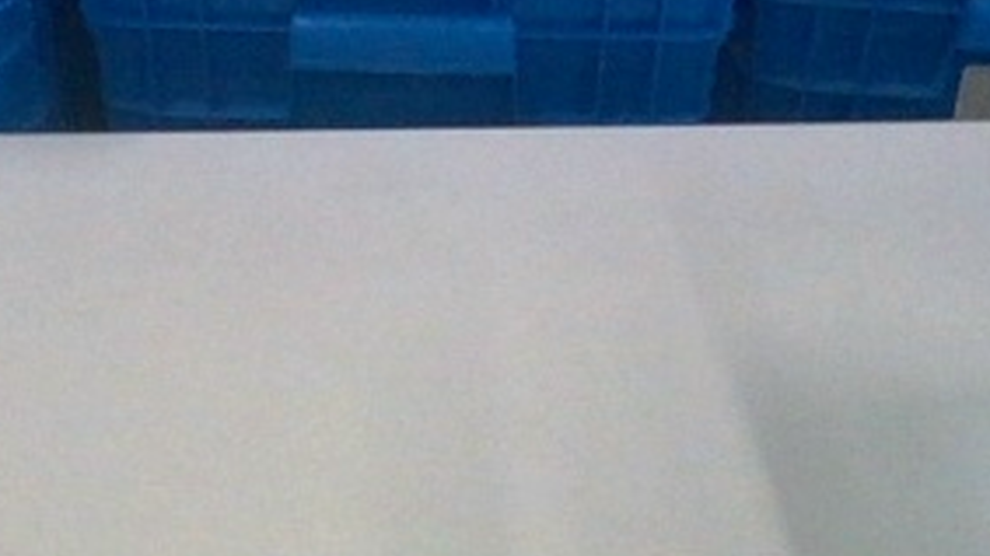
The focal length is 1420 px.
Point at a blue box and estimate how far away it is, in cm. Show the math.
Location: (236, 47)
Opposite edges: (94, 45), (713, 55)
Apparent span = sqrt((713 - 94)^2 + (55 - 45)^2) = 619 px
Real span ≈ 28.7 cm
Depth = focal length * real span / apparent span = 1420 * 28.7 / 619 = 65.8 cm
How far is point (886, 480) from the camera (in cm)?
43.4
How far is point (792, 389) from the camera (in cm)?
47.0
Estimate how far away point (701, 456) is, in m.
0.443
